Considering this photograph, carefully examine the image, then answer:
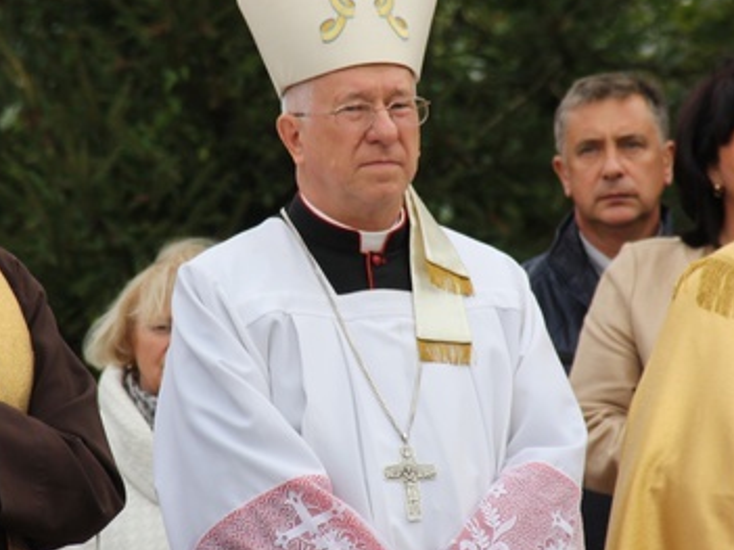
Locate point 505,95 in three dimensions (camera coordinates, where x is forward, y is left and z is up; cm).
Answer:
(1881, -53, 69)

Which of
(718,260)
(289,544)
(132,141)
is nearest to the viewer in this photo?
(289,544)

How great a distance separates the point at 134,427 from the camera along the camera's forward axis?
12.5m

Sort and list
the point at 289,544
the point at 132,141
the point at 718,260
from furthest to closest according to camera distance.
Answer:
the point at 132,141, the point at 718,260, the point at 289,544

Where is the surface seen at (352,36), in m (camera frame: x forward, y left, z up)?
(10.75, 0.03, 0.53)

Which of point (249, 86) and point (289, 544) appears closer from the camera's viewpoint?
point (289, 544)

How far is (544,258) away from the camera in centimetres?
1404

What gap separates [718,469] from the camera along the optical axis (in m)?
11.4

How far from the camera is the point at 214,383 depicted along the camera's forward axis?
10183 mm

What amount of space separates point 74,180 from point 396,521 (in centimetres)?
683

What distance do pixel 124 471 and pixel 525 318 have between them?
1957 mm

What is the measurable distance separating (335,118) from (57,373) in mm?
823

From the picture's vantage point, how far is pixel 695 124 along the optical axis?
1326 centimetres

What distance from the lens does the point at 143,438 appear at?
12.4m

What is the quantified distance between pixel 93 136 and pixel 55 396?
680cm

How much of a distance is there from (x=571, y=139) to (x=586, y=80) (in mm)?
251

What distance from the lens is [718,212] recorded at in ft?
43.4

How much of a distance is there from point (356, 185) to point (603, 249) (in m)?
3.48

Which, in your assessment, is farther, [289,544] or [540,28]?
[540,28]

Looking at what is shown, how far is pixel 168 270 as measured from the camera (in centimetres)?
1280

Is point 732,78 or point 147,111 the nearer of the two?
point 732,78

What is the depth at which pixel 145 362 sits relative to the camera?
12.7 metres

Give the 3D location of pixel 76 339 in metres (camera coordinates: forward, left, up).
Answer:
(17.53, 1.05, -0.23)
